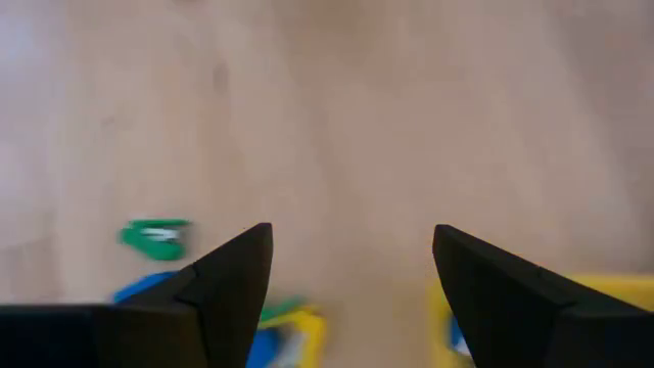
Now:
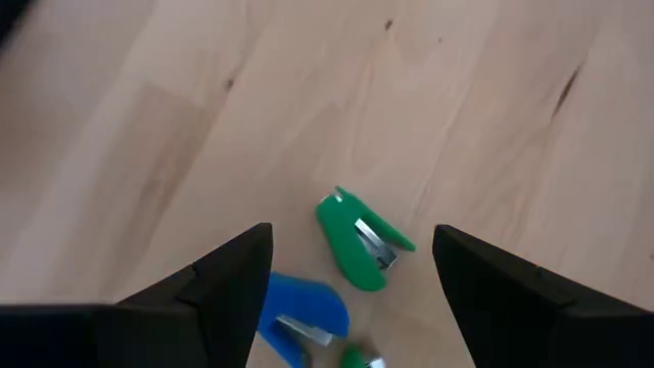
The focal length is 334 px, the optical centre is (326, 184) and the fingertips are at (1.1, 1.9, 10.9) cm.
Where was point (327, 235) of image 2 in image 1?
[137, 248]
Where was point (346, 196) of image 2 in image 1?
[135, 223]
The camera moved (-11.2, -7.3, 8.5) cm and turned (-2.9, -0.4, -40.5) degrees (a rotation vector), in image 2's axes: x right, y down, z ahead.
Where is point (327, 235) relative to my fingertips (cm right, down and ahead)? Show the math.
Same point in image 1: (137, 248)
Lens distortion: small
Corrected for the turn = (137, 248) rotated by (2.9, 0.4, 40.5) degrees = (149, 95)
Shift in x = 149 - 327 = -178 px
Pixels from centre = 149 - 326 = -177 px
Depth = (focal length * move right - pixels from centre * move ahead) / shift = (334 * (-11.2) - (-177) * 8.5) / (-178) = (-3740.8 - (-1504.5)) / (-178) = -2236.3 / (-178) = 12.6 cm
Right of the camera = (x - centre x) * depth / focal length = (327 - 326) * 12.6 / 334 = 0.0 cm
Down from the camera = (y - centre y) * depth / focal length = (235 - 184) * 12.6 / 334 = 1.9 cm
From the fingertips = (right, down, depth) - fingertips = (0.0, 1.9, 12.6) - (1.1, 1.9, 10.9) = (-1.1, 0.0, 1.7) cm
If I closed now, would that point be between the fingertips? no
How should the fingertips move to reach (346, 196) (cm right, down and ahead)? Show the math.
Same point in image 1: (135, 223)
Lens distortion: small
Corrected for the turn = (135, 223) rotated by (2.9, 0.4, 40.5) degrees = (163, 75)
Shift in x = 163 - 346 = -183 px
Pixels from centre = 163 - 326 = -163 px
Depth = (focal length * move right - pixels from centre * move ahead) / shift = (334 * (-11.2) - (-163) * 8.5) / (-183) = (-3740.8 - (-1385.5)) / (-183) = -2355.3 / (-183) = 12.9 cm
Right of the camera = (x - centre x) * depth / focal length = (346 - 326) * 12.9 / 334 = 0.8 cm
Down from the camera = (y - centre y) * depth / focal length = (196 - 184) * 12.9 / 334 = 0.5 cm
From the fingertips = (right, down, depth) - fingertips = (0.8, 0.5, 12.9) - (1.1, 1.9, 10.9) = (-0.3, -1.4, 2.0) cm
If I closed now, would that point be between the fingertips? no
